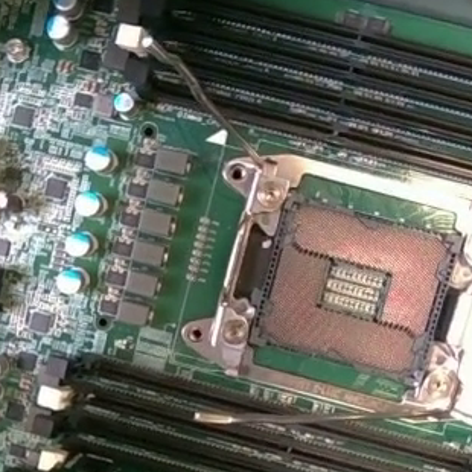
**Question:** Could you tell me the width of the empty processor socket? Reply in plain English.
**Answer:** To fit around the empty processor socket, the fingers should spread 57mm.

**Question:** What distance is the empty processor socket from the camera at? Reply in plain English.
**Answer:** The photo places the empty processor socket at a depth of 202mm.

